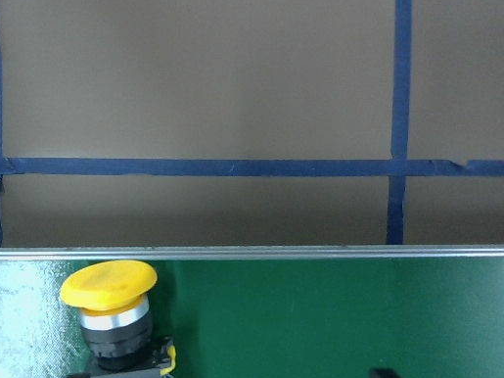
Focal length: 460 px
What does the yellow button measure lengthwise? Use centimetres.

4.3 cm

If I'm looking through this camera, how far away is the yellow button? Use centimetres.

19.7 cm

